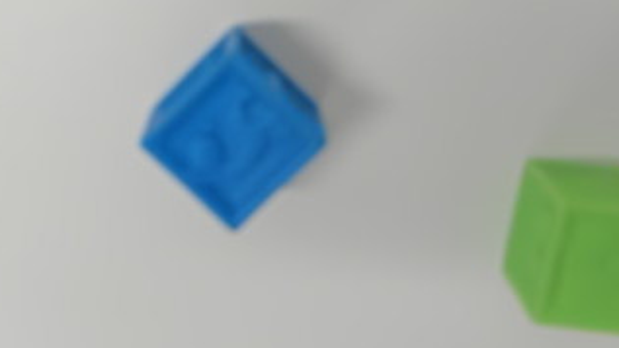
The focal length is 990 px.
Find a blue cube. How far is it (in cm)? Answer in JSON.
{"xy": [235, 128], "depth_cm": 39.0}
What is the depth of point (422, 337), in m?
0.47
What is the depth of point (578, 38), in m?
0.43
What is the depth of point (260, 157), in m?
0.39
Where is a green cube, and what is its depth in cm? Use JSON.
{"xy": [594, 249], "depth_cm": 40.1}
